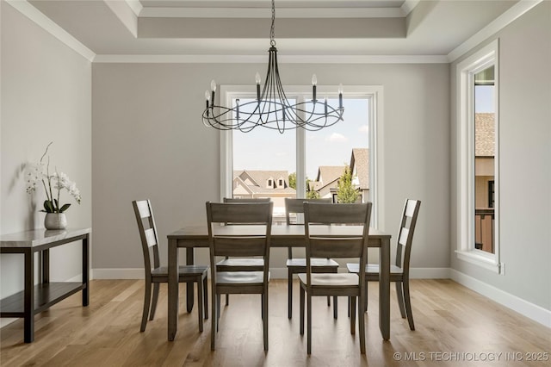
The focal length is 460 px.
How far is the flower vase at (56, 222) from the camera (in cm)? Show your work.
Edge pixels: (43, 222), (67, 222)
Actual size ≈ 19.5 cm
Size in pixels = 67 − 43 = 24 px
Distance from the camera = focal length × actual size ÷ size in pixels = 460 × 19.5 ÷ 24 = 373.8 cm
